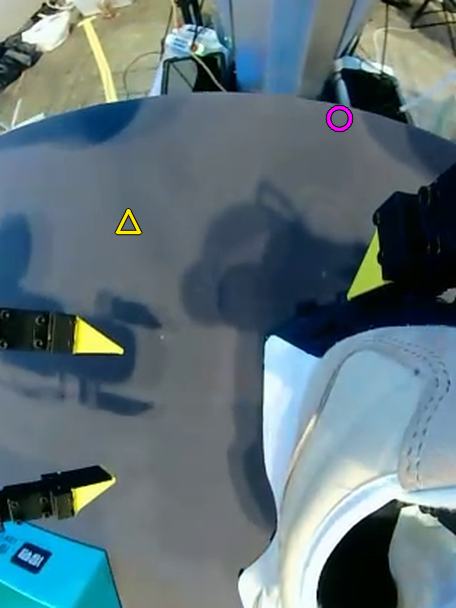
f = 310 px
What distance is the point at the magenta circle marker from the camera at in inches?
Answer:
12.3 inches
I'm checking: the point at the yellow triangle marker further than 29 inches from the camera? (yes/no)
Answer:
no
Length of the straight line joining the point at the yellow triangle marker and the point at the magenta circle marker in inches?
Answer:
11.1 inches
